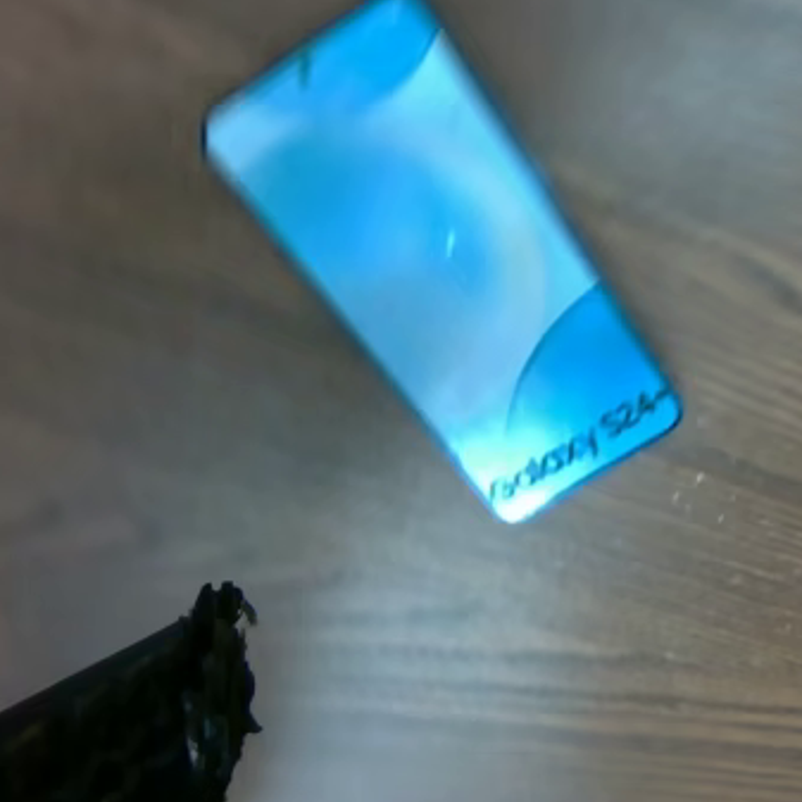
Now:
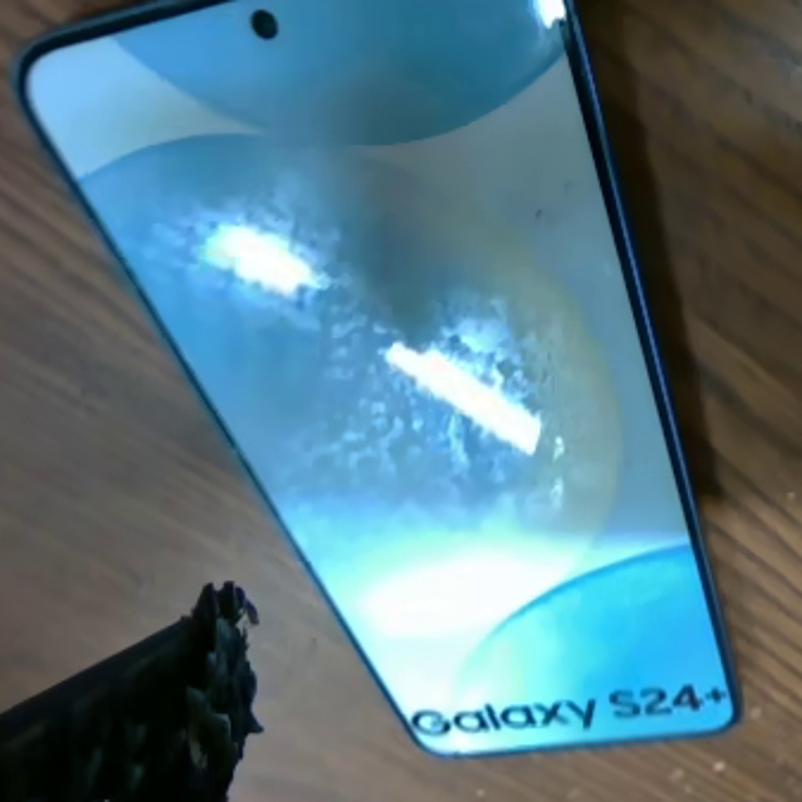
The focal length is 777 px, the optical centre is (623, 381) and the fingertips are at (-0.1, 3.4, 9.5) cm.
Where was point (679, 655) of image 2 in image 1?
[624, 370]
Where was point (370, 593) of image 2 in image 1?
[437, 393]
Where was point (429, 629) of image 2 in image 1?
[478, 407]
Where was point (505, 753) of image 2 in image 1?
[555, 504]
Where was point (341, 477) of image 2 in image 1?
[398, 300]
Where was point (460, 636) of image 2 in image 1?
[497, 406]
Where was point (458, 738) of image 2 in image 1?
[521, 498]
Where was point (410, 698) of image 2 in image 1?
[483, 473]
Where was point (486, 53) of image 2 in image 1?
[402, 47]
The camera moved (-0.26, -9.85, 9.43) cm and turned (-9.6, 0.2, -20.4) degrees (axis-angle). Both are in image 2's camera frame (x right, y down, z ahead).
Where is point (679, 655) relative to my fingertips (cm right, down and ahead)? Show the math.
Same point in image 1: (624, 370)
Lens distortion: small
Without the rotation = (624, 370) rotated by (9.6, -0.2, 20.4) degrees = (648, 242)
Shift in y = 242 - 655 = -413 px
Pixels from centre = 242 - 381 = -139 px
Depth = (focal length × move down - pixels from centre × move ahead) / shift = (777 × (-9.85) - (-139) × 9.43) / (-413) = (-7653.45 - (-1310.77)) / (-413) = -6342.68 / (-413) = 15.4 cm
Right of the camera = (x - centre x) × depth / focal length = (679 - 623) × 15.4 / 777 = 1.1 cm
Down from the camera = (y - centre y) × depth / focal length = (655 - 381) × 15.4 / 777 = 5.4 cm
Offset = (right, down, depth) - fingertips = (1.1, 5.4, 15.4) - (-0.1, 3.4, 9.5) = (1.2, 2.0, 5.9) cm
Is that point where the fingertips would close? no
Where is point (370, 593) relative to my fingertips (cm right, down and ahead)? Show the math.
Same point in image 1: (437, 393)
Lens distortion: small
Without the rotation = (437, 393) rotated by (9.6, -0.2, 20.4) degrees = (462, 197)
Shift in y = 197 - 593 = -396 px
Pixels from centre = 197 - 381 = -184 px
Depth = (focal length × move down - pixels from centre × move ahead) / shift = (777 × (-9.85) - (-184) × 9.43) / (-396) = (-7653.45 - (-1735.12)) / (-396) = -5918.33 / (-396) = 14.9 cm
Right of the camera = (x - centre x) × depth / focal length = (370 - 623) × 14.9 / 777 = -4.9 cm
Down from the camera = (y - centre y) × depth / focal length = (593 - 381) × 14.9 / 777 = 4.1 cm
Offset = (right, down, depth) - fingertips = (-4.9, 4.1, 14.9) - (-0.1, 3.4, 9.5) = (-4.8, 0.7, 5.4) cm
Is that point where the fingertips would close? no
